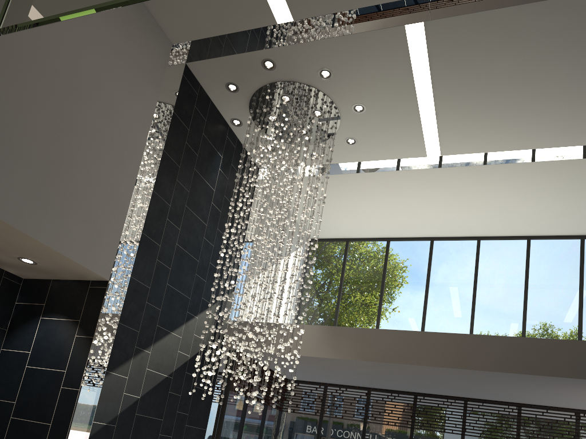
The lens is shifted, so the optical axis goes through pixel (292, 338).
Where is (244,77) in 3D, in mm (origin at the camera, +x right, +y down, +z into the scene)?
(-638, -3398, 6430)

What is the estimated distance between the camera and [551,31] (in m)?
5.09

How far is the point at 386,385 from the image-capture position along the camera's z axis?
8.81 meters

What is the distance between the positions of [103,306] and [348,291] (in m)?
5.79

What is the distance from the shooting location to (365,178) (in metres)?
8.18

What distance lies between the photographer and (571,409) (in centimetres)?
808

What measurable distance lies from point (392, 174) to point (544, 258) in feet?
10.9

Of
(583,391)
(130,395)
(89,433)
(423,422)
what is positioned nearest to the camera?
(89,433)

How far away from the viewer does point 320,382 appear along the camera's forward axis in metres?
9.66

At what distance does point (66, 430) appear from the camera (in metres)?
4.98

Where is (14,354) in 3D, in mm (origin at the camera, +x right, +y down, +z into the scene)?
(-3130, 188, 5537)

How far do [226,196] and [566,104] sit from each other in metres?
4.63

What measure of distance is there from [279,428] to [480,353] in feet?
14.8

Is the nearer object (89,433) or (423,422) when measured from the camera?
(89,433)

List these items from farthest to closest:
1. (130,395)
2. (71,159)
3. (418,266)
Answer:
(418,266) → (130,395) → (71,159)

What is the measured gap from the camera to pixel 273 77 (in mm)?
6348

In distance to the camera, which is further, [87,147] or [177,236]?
[177,236]

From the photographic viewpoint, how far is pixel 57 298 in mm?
5548

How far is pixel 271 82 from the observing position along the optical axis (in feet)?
21.1

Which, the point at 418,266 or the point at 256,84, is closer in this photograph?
the point at 256,84

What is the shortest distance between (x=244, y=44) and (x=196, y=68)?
851 millimetres

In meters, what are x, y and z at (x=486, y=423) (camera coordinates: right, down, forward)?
(3.34, 1.47, 8.50)

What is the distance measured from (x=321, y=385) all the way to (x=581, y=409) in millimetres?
4432
